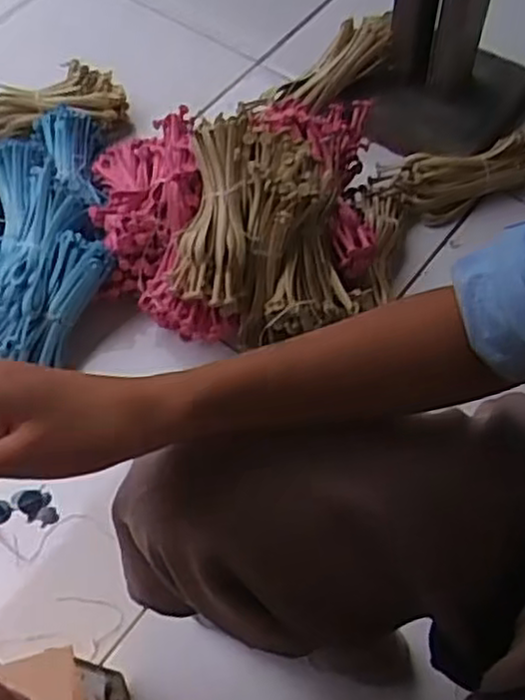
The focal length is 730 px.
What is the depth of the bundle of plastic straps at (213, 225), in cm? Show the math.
Edges: (221, 115), (209, 305)
True size ≈ 20.1 cm
Size in pixels = √((221 - 209)² + (305 - 115)²) = 190 px
Distance from the camera = focal length × true size / size in pixels = 730 × 20.1 / 190 = 77.2 cm
